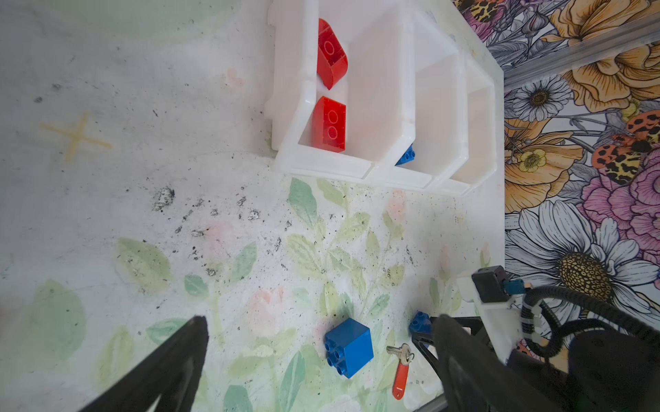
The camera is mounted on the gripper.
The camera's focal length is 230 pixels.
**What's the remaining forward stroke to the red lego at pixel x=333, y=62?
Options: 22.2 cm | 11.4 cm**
22.2 cm

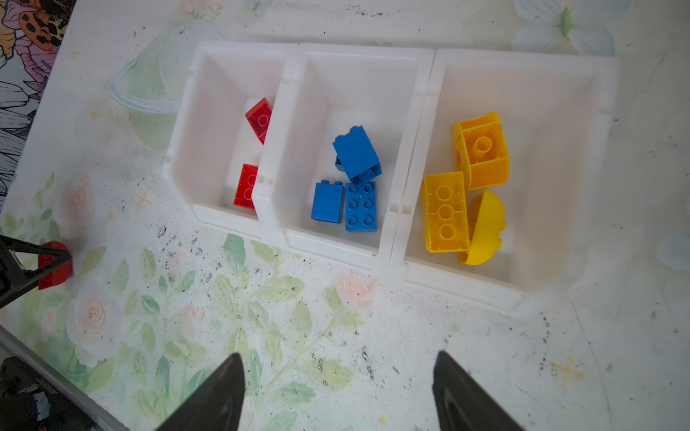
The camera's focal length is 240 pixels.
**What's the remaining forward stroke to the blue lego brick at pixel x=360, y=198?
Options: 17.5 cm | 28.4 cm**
17.5 cm

